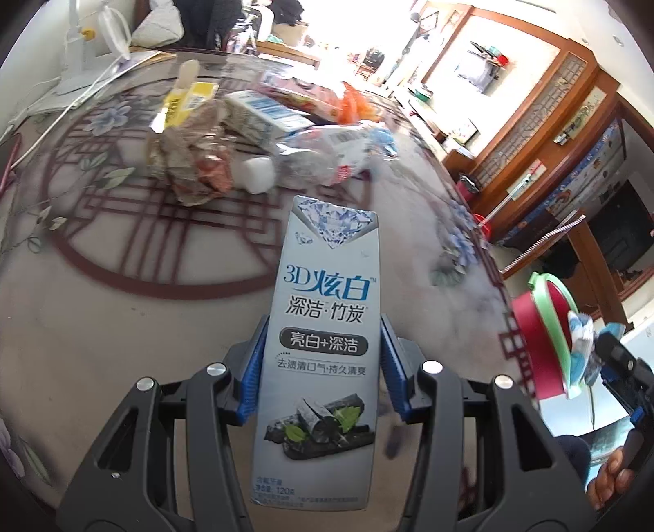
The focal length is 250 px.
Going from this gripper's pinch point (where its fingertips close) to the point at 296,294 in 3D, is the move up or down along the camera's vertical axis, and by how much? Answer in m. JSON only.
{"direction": "up", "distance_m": 0.019}

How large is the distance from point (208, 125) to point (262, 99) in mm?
140

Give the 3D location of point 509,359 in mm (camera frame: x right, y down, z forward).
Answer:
(237, 131, 241)

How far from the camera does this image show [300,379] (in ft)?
0.289

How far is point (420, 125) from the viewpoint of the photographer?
2.662 m

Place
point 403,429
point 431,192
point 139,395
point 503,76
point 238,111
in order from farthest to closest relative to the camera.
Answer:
1. point 503,76
2. point 431,192
3. point 238,111
4. point 403,429
5. point 139,395

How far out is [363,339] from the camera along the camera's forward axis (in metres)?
0.101

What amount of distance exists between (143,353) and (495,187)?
8.793ft

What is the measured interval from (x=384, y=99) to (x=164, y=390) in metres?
0.794

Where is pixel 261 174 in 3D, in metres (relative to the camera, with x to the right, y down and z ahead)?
(-0.054, -0.071, 0.202)

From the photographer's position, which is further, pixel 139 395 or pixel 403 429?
pixel 403 429

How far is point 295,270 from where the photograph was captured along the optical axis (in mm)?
110

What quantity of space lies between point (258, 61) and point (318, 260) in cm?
63.6

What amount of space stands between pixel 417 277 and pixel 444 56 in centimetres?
429.5

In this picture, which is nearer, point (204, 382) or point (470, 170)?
point (204, 382)

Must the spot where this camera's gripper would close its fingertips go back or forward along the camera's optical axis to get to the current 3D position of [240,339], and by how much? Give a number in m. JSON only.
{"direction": "forward", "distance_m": 0.021}

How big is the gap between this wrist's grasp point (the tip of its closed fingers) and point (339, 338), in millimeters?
32

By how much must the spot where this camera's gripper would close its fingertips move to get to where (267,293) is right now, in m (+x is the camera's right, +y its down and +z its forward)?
(-0.041, -0.009, 0.046)

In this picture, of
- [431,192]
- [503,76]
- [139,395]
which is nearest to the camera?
[139,395]

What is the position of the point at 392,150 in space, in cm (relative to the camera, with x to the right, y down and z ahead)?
(9.6, -15.3, 32.8)

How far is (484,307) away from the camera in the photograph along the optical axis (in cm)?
27.2

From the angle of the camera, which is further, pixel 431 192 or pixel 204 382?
pixel 431 192

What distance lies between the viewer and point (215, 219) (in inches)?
7.55

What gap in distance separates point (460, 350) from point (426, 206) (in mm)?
211

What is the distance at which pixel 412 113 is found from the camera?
2.831 meters

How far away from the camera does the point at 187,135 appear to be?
0.485 feet

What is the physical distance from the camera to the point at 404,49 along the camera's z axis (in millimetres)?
3399
